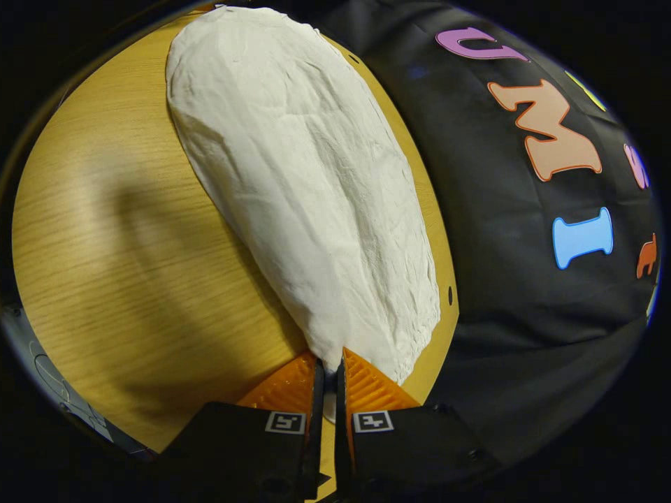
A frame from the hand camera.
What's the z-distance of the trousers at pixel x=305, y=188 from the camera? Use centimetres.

14.1 centimetres

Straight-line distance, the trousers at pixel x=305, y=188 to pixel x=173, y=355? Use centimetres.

13.2 centimetres

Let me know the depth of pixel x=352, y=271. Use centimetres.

16.3 centimetres

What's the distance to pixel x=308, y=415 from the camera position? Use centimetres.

6.3 centimetres

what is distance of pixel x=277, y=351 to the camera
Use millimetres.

111 millimetres

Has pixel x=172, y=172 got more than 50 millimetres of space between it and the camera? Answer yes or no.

yes

